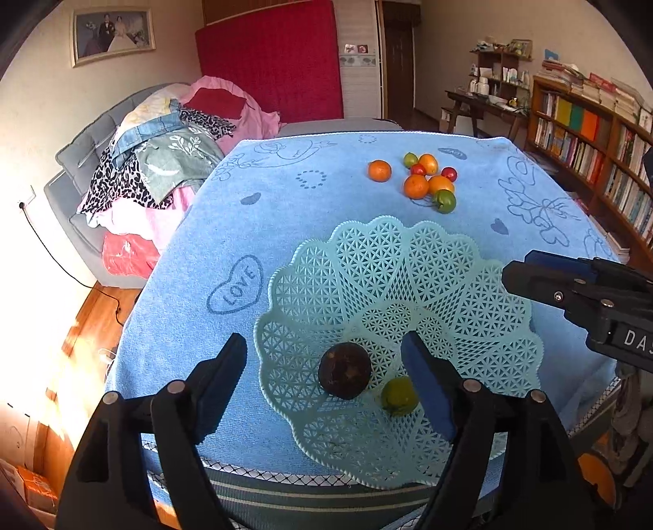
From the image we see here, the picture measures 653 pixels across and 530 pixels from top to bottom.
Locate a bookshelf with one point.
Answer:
(592, 147)

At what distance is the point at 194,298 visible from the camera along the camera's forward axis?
0.246 metres

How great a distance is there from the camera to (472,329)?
19.5 centimetres

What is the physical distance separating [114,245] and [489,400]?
61.60 inches

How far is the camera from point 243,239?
0.305 m

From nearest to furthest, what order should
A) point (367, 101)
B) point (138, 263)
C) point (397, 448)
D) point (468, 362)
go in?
point (397, 448) → point (468, 362) → point (138, 263) → point (367, 101)

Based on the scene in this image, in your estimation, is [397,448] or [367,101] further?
[367,101]

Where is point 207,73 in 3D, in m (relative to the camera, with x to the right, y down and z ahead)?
(-1.530, -2.576, 2.275)

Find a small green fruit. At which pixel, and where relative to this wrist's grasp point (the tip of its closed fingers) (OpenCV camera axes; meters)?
[399,396], offset (0.049, 0.048, 0.014)

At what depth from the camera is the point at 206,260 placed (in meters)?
0.285

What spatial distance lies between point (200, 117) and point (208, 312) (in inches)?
53.38

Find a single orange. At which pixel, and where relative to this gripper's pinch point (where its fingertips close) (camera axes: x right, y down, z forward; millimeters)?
[380, 170], offset (90, -193, 243)

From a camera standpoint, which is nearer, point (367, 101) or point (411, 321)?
point (411, 321)

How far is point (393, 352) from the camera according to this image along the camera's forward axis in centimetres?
19.6

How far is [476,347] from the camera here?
0.183 metres

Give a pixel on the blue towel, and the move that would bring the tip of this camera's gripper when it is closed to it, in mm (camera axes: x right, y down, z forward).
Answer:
[286, 228], offset (-48, -86, 184)

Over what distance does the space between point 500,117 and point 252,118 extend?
1.882 m

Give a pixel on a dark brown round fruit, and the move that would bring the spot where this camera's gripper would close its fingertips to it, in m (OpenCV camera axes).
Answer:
(345, 370), offset (0.015, 0.034, 0.031)

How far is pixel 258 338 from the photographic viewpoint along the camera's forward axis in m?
0.151

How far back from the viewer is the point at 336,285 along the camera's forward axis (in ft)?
0.729

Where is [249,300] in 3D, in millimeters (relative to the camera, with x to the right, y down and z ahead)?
(-74, 31, 241)

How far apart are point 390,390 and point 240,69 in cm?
353.0

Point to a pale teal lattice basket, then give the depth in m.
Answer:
(469,269), 0.210 m
